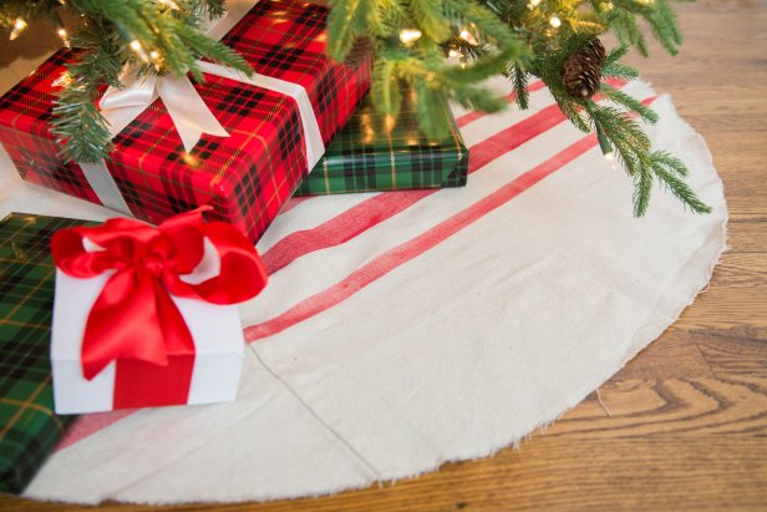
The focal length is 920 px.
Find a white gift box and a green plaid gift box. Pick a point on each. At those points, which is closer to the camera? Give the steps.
White gift box: at (101, 388), depth: about 71.5 cm
Green plaid gift box: at (387, 156), depth: about 88.1 cm
Depths: 71.5 < 88.1
Closer to the camera: white gift box
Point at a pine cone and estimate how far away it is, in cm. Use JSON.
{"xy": [584, 70], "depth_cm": 78.3}
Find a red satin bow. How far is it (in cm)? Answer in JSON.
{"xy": [153, 282], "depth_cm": 71.4}
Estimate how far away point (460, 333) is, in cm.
80.1
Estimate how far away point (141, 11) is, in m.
0.715
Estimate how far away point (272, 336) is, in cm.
79.6
